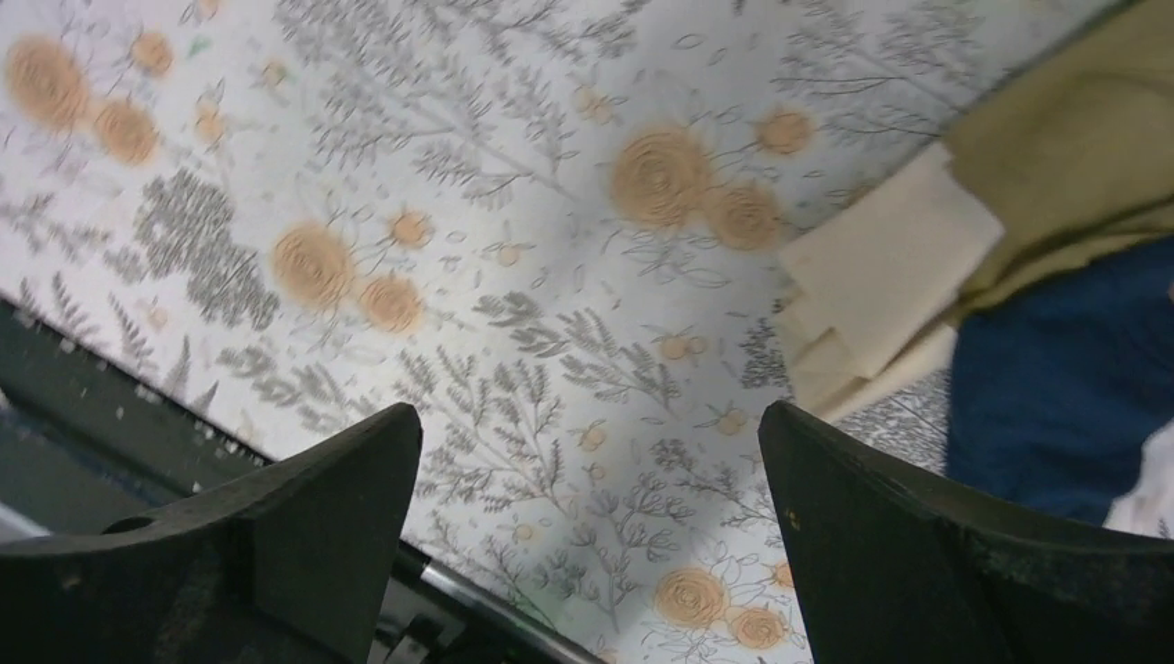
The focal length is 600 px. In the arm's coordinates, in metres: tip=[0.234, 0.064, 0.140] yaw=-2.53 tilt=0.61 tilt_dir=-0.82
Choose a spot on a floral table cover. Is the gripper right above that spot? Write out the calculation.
Floral table cover: at (442, 204)
Going straight down, the gripper lands at: (620, 300)
Offset right in the image ≈ -0.082 m
Offset up in the image ≈ 0.044 m
Image right, in the arm's axes = (cos(yaw), sin(yaw)) = (cos(-2.53), sin(-2.53)) = (-0.819, -0.574)
Image up, in the arm's axes = (-sin(yaw), cos(yaw)) = (0.574, -0.819)
Move = offset right * image right + offset up * image up = -0.082 * (-0.819, -0.574) + 0.044 * (0.574, -0.819) = (0.092, 0.011) m
Target = tip + move = (0.234, 0.064) + (0.092, 0.011) = (0.326, 0.075) m
Length of the move = sqrt(0.092^2 + 0.011^2) = 0.093 m
Lined up (within 0.02 m)? 0.093 >= 0.02, so no
